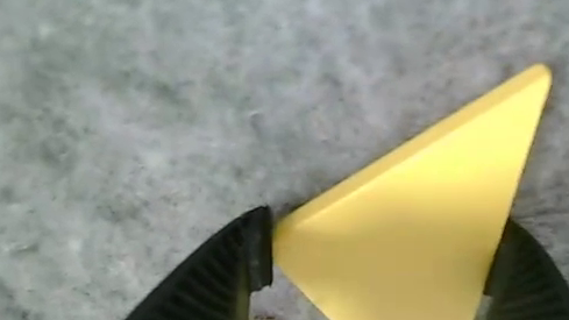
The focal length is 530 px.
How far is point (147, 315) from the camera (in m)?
0.089
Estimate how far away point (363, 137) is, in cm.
10.8
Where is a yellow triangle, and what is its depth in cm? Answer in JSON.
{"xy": [390, 250], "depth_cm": 11.0}
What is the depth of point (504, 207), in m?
0.104
